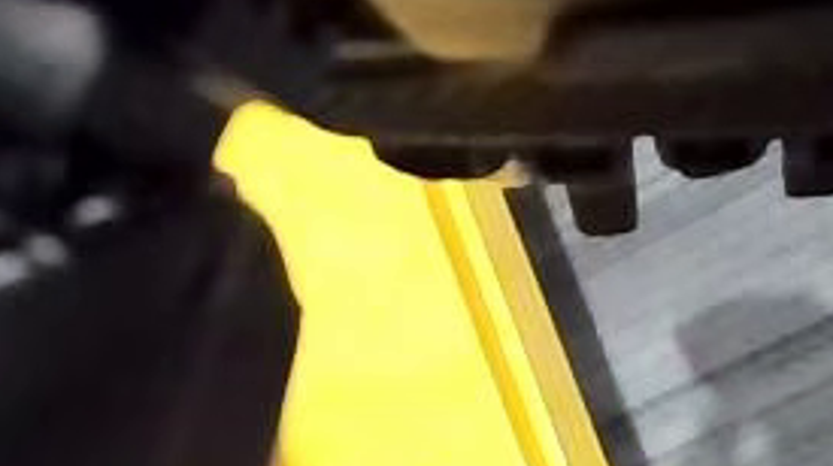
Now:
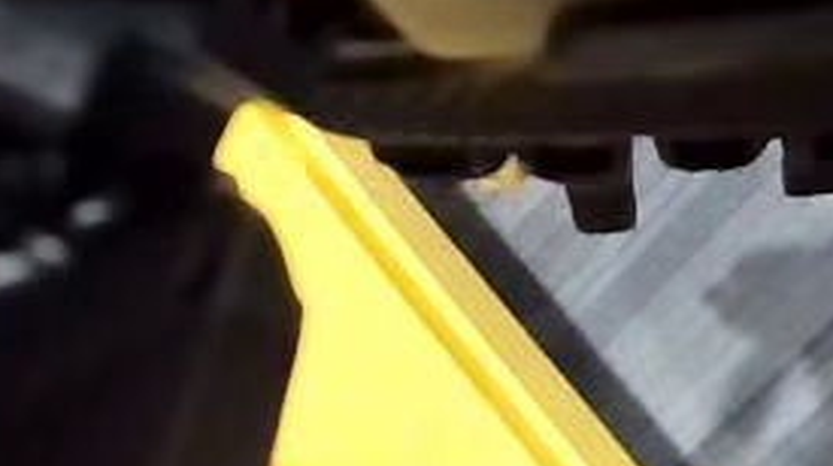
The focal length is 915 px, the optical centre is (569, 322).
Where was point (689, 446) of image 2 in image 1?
[634, 406]
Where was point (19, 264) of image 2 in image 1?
on the gripper
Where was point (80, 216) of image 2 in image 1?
on the gripper
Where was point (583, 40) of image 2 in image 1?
on the gripper
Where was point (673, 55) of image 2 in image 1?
on the gripper
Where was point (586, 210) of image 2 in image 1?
on the gripper
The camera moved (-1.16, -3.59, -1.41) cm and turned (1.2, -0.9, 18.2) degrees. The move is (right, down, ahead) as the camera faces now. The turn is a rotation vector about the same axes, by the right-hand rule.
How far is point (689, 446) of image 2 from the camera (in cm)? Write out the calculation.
In image 1: (634, 406)
Lens distortion: small
With the camera's turn undone = (634, 406) rotated by (-1.2, 0.9, -18.2) degrees = (674, 398)
Shift in y = 398 - 446 = -48 px
Pixels from centre = 398 - 322 = 76 px
Depth = (focal length × move down - pixels from centre × move ahead) / shift = (915 × (-3.59) - 76 × (-1.41)) / (-48) = (-3284.85 - (-107.16)) / (-48) = -3177.69 / (-48) = 66.2 cm
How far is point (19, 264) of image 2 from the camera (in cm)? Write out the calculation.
In image 1: it moves with the camera, so can't triangulate
Depth by eye ≈ 4.5 cm
